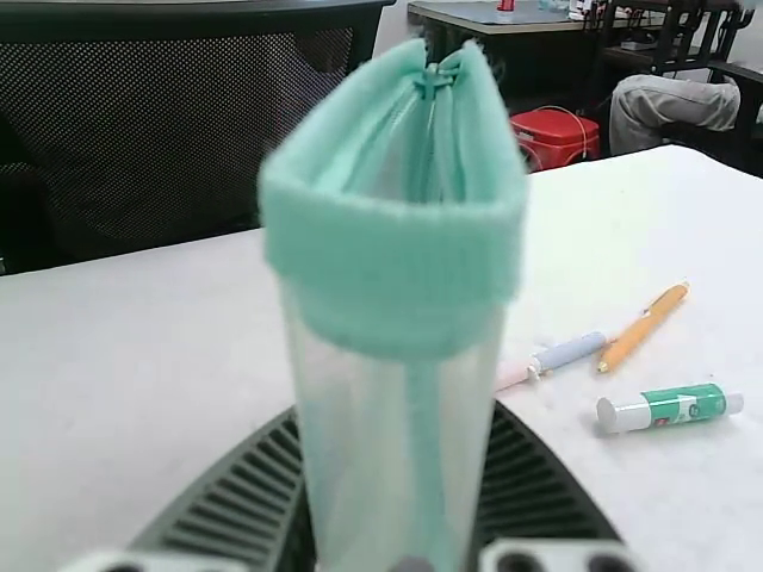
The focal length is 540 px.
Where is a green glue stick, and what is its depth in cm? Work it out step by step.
Position in the image: (668, 409)
Edges: (667, 389), (672, 424)
Span in pixels = √((672 - 667)² + (424 - 389)²) = 35 px
True span ≈ 2.0 cm
Distance from the camera = focal length · true span / span in pixels = 540 · 2.0 / 35 = 30.9 cm
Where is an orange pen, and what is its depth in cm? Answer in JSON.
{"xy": [644, 328], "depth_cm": 37.8}
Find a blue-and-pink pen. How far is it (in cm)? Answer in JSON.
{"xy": [554, 359], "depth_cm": 34.9}
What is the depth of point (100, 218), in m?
0.592
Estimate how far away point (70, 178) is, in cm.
55.4
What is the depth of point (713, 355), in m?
0.361
